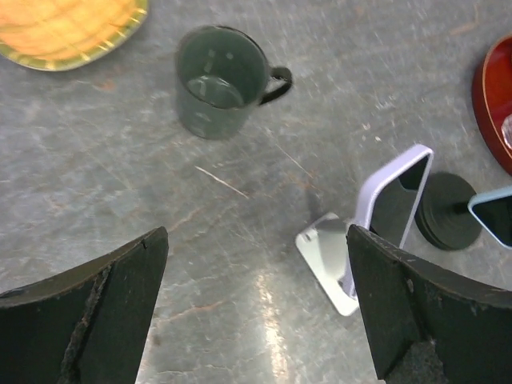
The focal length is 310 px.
In a per-half count of items, which half's total, right or left, does the yellow woven dish seen at (64, 28) not add to?
=> right
Which side of the dark green mug seen at (220, 84) do I put my fingers on to slide it closer to the gripper, right or left, in the camera view?
=> left
During a right-to-left gripper sweep in the camera's view, is the dark green mug seen at (220, 84) reached before or after the gripper's present spot?
=> after
